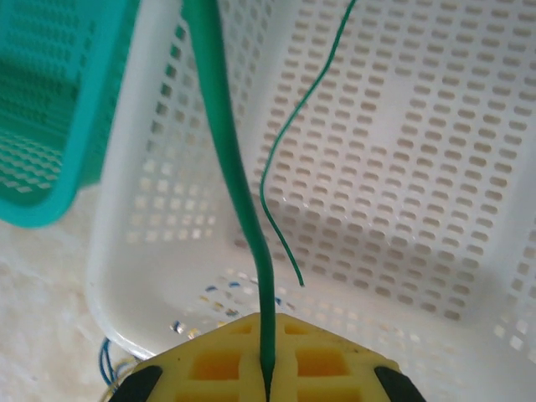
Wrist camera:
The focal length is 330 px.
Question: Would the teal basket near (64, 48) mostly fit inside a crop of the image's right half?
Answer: no

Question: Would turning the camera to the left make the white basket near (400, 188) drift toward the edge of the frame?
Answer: yes

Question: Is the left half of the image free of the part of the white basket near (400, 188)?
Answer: yes

